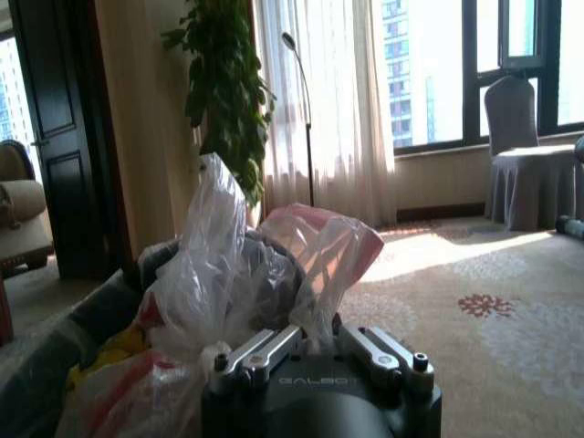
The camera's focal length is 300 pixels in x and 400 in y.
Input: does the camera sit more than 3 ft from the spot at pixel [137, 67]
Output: yes
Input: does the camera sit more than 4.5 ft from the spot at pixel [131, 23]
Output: yes
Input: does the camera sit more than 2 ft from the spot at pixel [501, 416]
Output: yes
